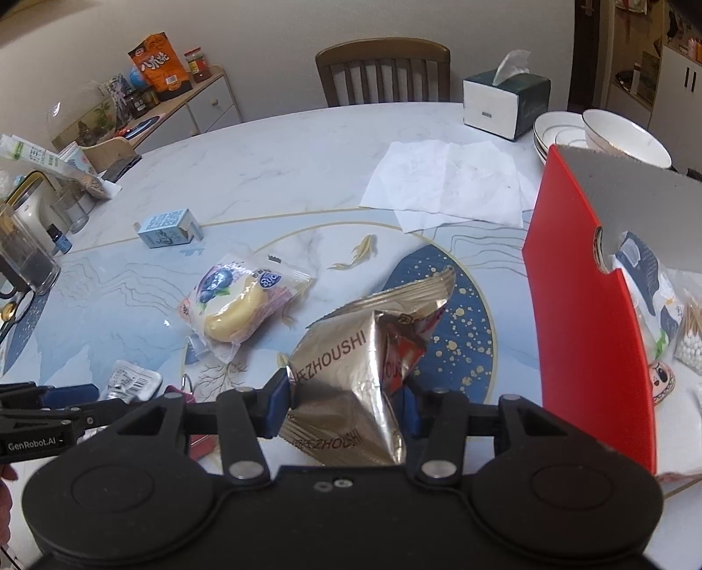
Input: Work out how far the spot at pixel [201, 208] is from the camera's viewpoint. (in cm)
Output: 38.4
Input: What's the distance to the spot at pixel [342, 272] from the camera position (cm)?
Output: 27.6
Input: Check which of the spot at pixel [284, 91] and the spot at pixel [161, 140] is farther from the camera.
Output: spot at pixel [284, 91]
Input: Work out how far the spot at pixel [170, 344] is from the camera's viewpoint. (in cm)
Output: 26.3
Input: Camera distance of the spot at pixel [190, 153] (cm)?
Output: 51.6
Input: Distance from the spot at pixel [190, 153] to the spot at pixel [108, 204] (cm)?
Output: 19.1
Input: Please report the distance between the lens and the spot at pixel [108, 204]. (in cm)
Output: 48.7
